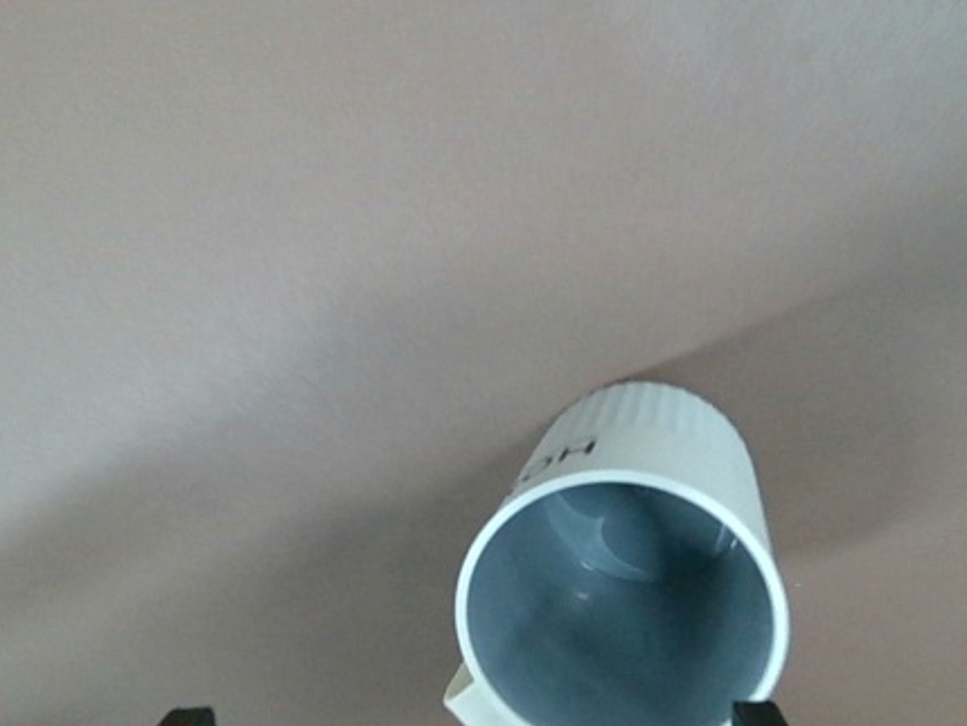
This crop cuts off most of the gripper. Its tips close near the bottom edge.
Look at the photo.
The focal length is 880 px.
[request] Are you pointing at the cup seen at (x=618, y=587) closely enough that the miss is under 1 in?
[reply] no
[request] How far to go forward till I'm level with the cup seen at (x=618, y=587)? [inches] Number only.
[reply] 4.9
